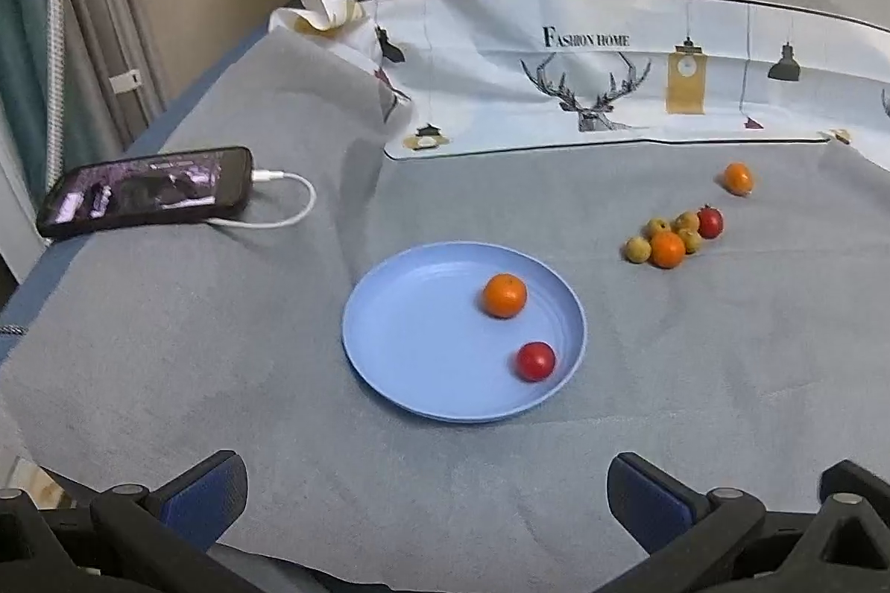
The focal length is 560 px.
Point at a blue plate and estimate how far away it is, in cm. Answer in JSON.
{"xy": [419, 337], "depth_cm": 45.7}
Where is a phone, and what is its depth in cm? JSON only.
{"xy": [187, 186], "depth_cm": 34.7}
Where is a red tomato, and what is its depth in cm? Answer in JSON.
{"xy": [535, 357], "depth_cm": 41.6}
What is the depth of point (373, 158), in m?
0.577
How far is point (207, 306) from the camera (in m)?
0.316
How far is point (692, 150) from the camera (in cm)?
64.4
